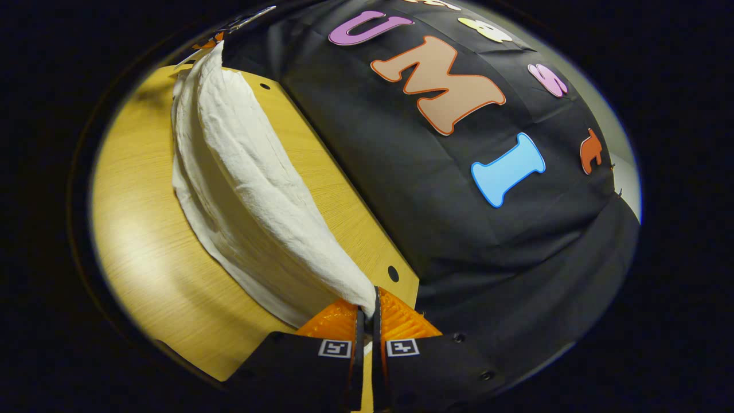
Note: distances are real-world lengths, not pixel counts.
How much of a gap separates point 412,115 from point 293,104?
51.4 centimetres

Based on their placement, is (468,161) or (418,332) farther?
(468,161)

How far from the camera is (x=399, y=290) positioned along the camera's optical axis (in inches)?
19.12

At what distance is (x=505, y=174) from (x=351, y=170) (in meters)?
0.520

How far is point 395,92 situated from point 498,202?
0.515 meters

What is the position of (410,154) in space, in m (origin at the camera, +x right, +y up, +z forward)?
(0.131, 0.197, 0.529)

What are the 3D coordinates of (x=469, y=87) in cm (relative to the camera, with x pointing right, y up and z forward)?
(31.1, 43.0, 37.4)

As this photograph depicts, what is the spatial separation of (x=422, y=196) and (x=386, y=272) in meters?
0.278

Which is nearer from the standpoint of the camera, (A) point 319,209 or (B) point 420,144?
(A) point 319,209

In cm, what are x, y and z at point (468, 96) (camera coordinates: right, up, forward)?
(30.4, 39.5, 39.2)

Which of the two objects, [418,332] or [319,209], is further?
[319,209]

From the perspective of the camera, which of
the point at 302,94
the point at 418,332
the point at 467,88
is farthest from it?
the point at 302,94

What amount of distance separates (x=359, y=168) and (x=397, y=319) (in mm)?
564

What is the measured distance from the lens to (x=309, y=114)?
0.606 m

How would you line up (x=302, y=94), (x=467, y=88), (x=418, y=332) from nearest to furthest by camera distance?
(x=418, y=332) < (x=467, y=88) < (x=302, y=94)

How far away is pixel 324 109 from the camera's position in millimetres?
566

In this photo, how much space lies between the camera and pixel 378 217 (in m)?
0.652

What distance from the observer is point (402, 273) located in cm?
56.6

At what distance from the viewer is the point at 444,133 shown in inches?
18.65

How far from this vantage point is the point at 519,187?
1.442 feet

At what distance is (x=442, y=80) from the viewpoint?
1.293 feet

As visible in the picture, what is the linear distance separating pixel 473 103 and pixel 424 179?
13.02 inches

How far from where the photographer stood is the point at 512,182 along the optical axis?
442mm
